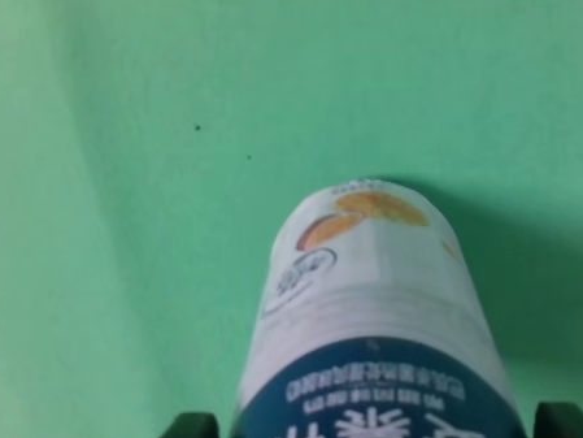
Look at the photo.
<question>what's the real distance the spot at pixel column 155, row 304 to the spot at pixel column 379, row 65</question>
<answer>The 3D distance between the spot at pixel column 155, row 304 and the spot at pixel column 379, row 65 comes to 0.097 m.</answer>
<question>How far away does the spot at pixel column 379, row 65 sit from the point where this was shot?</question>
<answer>The camera's distance to the spot at pixel column 379, row 65 comes out to 0.205 m.</answer>
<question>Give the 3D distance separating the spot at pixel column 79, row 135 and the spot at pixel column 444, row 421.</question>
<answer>The distance from the spot at pixel column 79, row 135 to the spot at pixel column 444, row 421 is 0.159 m.</answer>
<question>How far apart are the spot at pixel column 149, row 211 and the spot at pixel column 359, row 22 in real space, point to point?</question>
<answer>Measured in 3D, the distance from the spot at pixel column 149, row 211 to the spot at pixel column 359, row 22 is 0.080 m.</answer>
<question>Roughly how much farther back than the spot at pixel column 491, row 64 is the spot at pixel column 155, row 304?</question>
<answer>The depth of the spot at pixel column 155, row 304 minus the depth of the spot at pixel column 491, row 64 comes out to 0.037 m.</answer>
